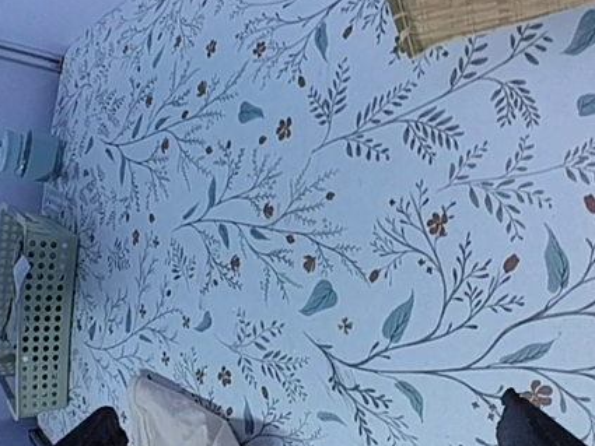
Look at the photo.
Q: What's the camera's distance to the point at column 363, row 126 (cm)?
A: 29.3 cm
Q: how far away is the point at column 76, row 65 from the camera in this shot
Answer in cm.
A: 71.2 cm
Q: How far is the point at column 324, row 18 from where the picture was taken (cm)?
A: 32.3 cm
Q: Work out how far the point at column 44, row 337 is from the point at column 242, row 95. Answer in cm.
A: 45.3 cm
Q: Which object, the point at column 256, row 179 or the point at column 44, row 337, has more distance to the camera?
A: The point at column 44, row 337
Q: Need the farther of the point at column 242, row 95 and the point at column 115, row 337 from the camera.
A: The point at column 115, row 337
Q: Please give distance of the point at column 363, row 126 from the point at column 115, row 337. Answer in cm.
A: 38.6 cm
